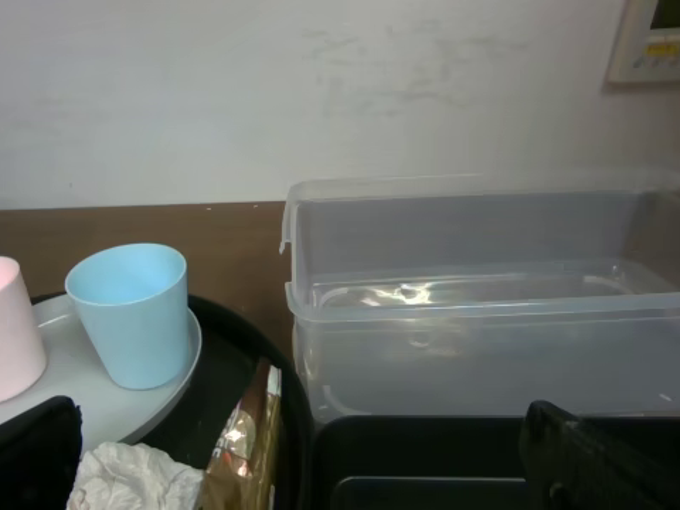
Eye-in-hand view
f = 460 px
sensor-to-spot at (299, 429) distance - 27.2 centimetres
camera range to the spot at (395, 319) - 23.9 centimetres
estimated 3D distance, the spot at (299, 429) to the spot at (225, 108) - 42.4 centimetres
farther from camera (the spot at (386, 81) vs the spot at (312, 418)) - The spot at (386, 81)
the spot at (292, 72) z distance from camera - 54.5 centimetres
